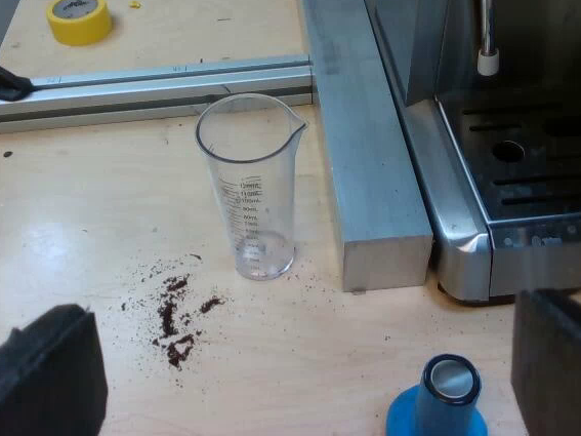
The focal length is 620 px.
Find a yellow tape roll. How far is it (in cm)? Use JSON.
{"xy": [77, 15], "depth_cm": 57.1}
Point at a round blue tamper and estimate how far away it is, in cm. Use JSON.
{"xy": [438, 407], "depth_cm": 27.2}
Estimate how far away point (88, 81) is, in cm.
50.4
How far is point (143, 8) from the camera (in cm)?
61.9
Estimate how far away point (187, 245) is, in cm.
41.7
